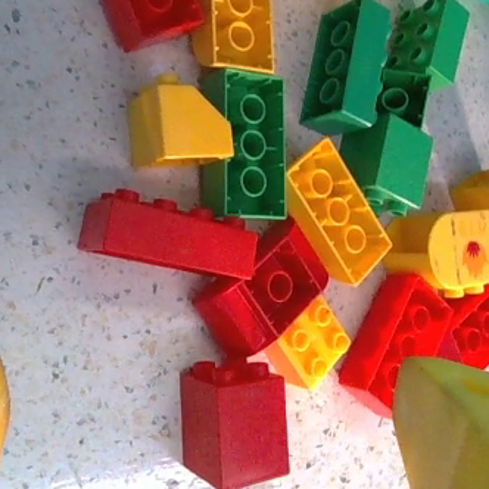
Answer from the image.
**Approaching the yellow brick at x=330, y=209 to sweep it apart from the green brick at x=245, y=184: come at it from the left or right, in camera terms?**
left

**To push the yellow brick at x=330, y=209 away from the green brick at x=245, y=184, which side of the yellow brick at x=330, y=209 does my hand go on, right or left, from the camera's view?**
left

